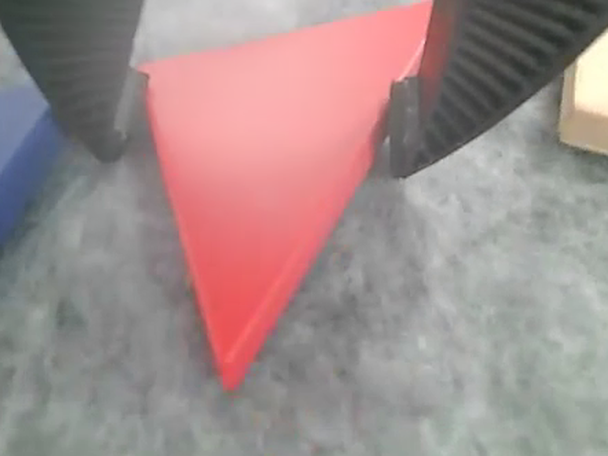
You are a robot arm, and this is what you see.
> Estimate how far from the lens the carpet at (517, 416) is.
Approximately 0.087 metres.
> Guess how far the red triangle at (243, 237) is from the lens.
Approximately 0.097 metres.
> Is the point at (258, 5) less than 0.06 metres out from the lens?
No.
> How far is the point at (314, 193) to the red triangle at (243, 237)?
Approximately 0.014 metres.
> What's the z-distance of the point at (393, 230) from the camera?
Approximately 0.109 metres.
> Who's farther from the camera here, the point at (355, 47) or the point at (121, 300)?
The point at (355, 47).
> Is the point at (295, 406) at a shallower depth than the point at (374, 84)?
Yes.
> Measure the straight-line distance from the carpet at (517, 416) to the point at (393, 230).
Approximately 0.038 metres.
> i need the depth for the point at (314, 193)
Approximately 0.102 metres.
